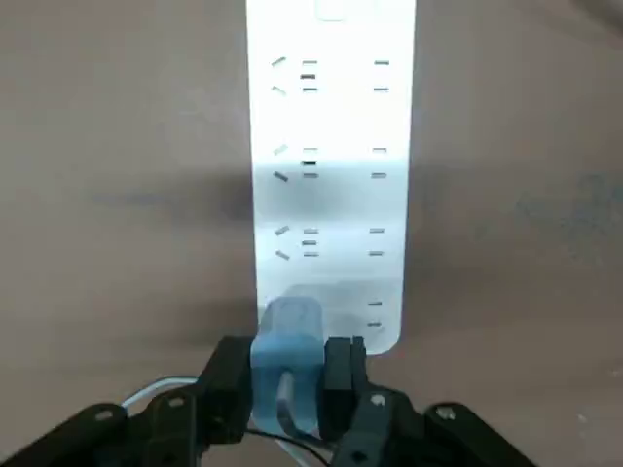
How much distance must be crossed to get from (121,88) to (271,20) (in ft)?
0.282

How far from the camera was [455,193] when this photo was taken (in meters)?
0.216

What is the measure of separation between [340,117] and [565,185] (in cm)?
14.1

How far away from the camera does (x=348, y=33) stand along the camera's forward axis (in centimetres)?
17.9

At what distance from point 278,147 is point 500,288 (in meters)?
0.160

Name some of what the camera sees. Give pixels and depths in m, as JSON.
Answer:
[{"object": "Apple phone charger", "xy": [288, 329], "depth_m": 0.131}, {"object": "power strip", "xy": [332, 174], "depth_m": 0.193}]

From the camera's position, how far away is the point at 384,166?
0.194 meters

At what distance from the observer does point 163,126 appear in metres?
0.200

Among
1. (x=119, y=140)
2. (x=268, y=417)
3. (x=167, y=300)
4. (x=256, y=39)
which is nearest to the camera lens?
(x=268, y=417)

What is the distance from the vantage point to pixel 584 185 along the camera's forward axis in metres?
0.219

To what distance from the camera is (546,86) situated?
205 millimetres

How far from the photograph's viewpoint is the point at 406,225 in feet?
0.720

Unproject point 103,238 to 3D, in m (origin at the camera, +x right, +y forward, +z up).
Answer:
(-0.120, 0.213, -0.001)

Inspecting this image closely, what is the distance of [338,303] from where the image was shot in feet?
0.685

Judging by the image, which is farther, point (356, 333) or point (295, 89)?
point (356, 333)

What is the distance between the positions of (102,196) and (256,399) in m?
0.148

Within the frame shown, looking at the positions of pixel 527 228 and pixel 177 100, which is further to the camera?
pixel 527 228

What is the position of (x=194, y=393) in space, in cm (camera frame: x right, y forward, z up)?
(-3.4, 10.5, -4.4)
